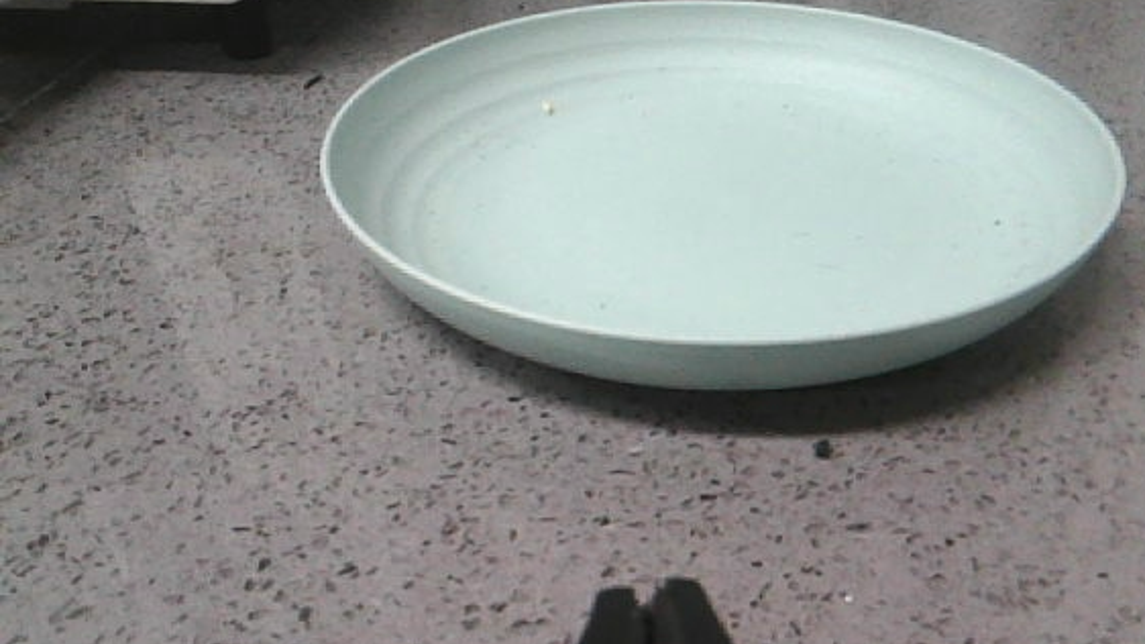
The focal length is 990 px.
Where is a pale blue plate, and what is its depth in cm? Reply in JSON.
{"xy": [659, 194], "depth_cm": 28.0}
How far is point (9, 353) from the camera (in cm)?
22.6
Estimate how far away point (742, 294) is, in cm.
24.2
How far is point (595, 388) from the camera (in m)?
0.22
